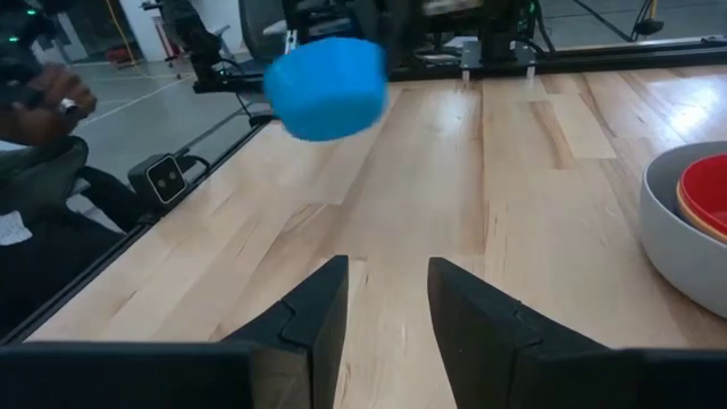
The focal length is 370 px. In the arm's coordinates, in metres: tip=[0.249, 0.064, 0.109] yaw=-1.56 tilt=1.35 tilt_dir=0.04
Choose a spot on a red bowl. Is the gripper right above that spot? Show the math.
Red bowl: pixel (702, 181)
Going straight down, the gripper lands: below the picture
Gap right in the picture ≈ 0.218 m
Gap up in the picture ≈ 0.140 m
Picture right, in the arm's axes = (cos(yaw), sin(yaw)) = (cos(-1.56), sin(-1.56)) = (0.011, -1.000)
Picture up, in the arm's axes = (-sin(yaw), cos(yaw)) = (1.000, 0.011)
Move = gap right · picture right + gap up · picture up = 0.218 · (0.011, -1.000) + 0.140 · (1.000, 0.011) = (0.142, -0.216) m
New position = tip + move = (0.249, 0.064) + (0.142, -0.216) = (0.391, -0.152) m
Length of the move = √(0.142² + (-0.216)²) = 0.258 m
Lined up (within 0.02 m)? 0.258 ≥ 0.02, so no
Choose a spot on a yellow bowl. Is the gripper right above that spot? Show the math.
Yellow bowl: pixel (698, 223)
Going straight down, the gripper lands: below the picture
Gap right in the picture ≈ 0.173 m
Gap up in the picture ≈ 0.087 m
Picture right, in the arm's axes = (cos(yaw), sin(yaw)) = (cos(-1.56), sin(-1.56)) = (0.011, -1.000)
Picture up, in the arm's axes = (-sin(yaw), cos(yaw)) = (1.000, 0.011)
Move = gap right · picture right + gap up · picture up = 0.173 · (0.011, -1.000) + 0.087 · (1.000, 0.011) = (0.089, -0.172) m
New position = tip + move = (0.249, 0.064) + (0.089, -0.172) = (0.338, -0.108) m
Length of the move = √(0.089² + (-0.172)²) = 0.194 m
Lined up (within 0.02 m)? 0.194 ≥ 0.02, so no
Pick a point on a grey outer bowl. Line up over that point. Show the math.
Grey outer bowl: pixel (687, 256)
Going straight down, the gripper lands: below the picture
Gap right in the picture ≈ 0.170 m
Gap up in the picture ≈ 0.081 m
Picture right, in the arm's axes = (cos(yaw), sin(yaw)) = (cos(-1.56), sin(-1.56)) = (0.011, -1.000)
Picture up, in the arm's axes = (-sin(yaw), cos(yaw)) = (1.000, 0.011)
Move = gap right · picture right + gap up · picture up = 0.170 · (0.011, -1.000) + 0.081 · (1.000, 0.011) = (0.083, -0.169) m
New position = tip + move = (0.249, 0.064) + (0.083, -0.169) = (0.332, -0.105) m
Length of the move = √(0.083² + (-0.169)²) = 0.188 m
Lined up to begin with (within 0.02 m)? 0.188 ≥ 0.02, so no
